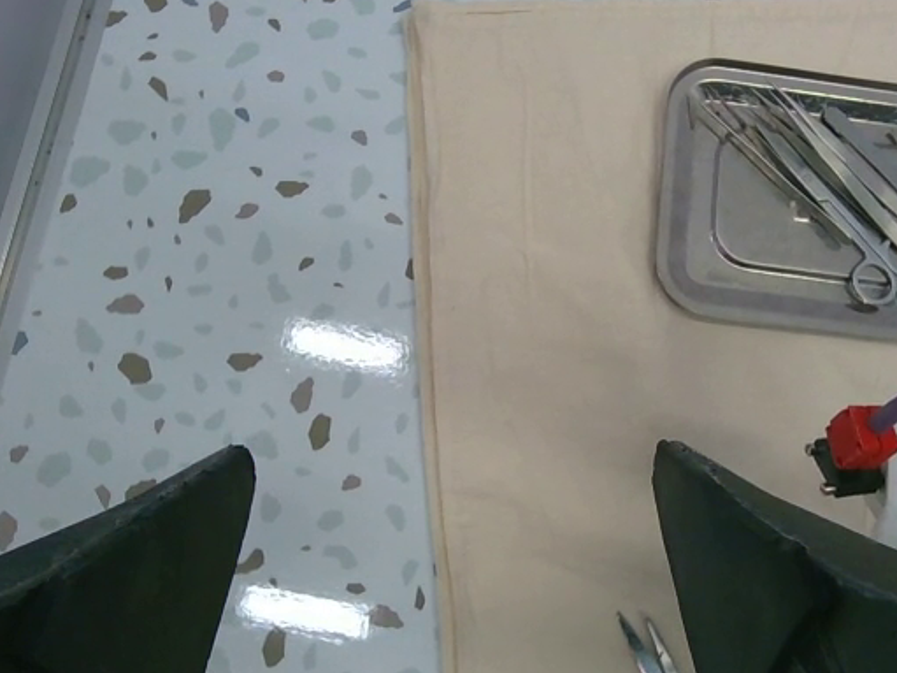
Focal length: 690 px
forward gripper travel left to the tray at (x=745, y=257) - 9.2 in
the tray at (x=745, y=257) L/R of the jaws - Right
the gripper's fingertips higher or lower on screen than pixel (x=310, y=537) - Higher
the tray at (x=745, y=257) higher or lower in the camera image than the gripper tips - Higher
